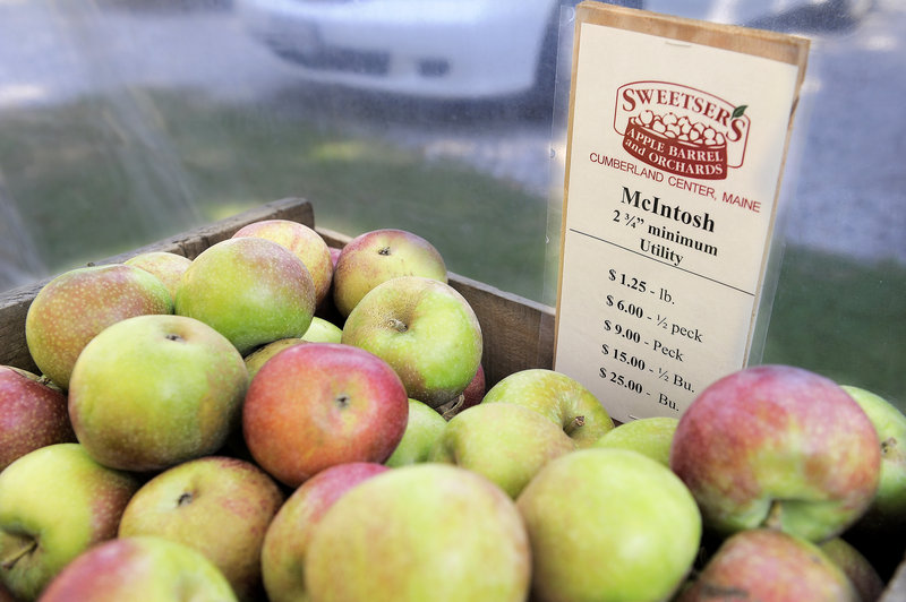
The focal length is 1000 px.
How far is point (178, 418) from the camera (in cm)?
41.1
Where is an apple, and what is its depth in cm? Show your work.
Pixel: (777, 453)
Edge pixels: (675, 435), (879, 471)
Apparent size = sqrt((879 - 675)**2 + (471 - 435)**2) = 207 px
Actual size ~ 7.5 cm
Distance from the camera = focal length * actual size / apparent size = 1000 * 7.5 / 207 = 36.2 cm
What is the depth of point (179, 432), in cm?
41.4
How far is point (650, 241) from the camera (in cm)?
47.8
